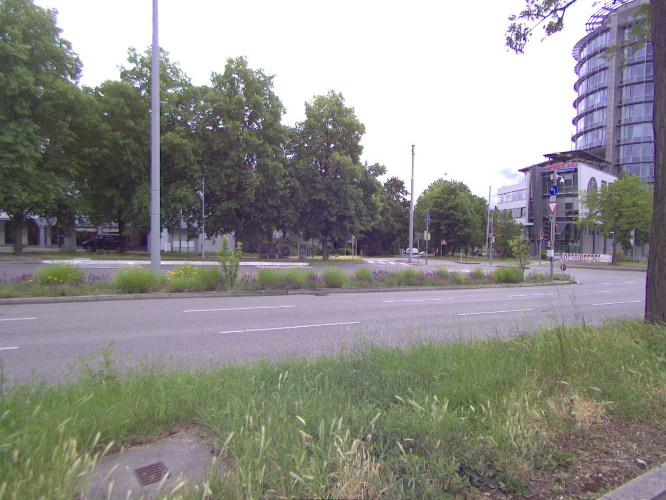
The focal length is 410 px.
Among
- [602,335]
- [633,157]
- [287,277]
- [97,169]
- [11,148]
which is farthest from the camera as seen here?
[633,157]

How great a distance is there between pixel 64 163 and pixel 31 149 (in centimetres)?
302

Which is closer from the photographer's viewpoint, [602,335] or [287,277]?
[602,335]

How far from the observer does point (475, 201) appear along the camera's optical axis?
6553cm

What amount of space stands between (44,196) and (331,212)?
64.4 ft

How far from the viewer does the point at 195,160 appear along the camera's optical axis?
32.0 metres

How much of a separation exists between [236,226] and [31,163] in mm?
14098

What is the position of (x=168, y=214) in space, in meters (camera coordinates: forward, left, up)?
(29.89, 12.10, 2.47)

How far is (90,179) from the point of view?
29.2 m

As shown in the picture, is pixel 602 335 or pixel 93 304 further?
pixel 93 304

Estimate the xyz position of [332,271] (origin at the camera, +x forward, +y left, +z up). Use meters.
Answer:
(16.33, 0.04, -0.83)

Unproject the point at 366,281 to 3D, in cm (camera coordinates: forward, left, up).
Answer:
(1709, -139, -124)

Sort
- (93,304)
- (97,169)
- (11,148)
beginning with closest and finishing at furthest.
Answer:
(93,304) → (11,148) → (97,169)

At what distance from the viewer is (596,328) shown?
6381 mm

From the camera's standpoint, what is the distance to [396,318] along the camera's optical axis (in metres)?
9.07

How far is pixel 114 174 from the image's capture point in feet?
98.2

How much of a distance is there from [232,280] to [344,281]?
4.53 meters

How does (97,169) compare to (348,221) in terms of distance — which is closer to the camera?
(97,169)

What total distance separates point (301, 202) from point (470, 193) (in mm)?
47850

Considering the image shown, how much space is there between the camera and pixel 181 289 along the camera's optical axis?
13.0 metres

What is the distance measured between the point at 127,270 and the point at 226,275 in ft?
12.1

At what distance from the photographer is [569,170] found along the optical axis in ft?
213

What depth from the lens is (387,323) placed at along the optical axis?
8423 mm
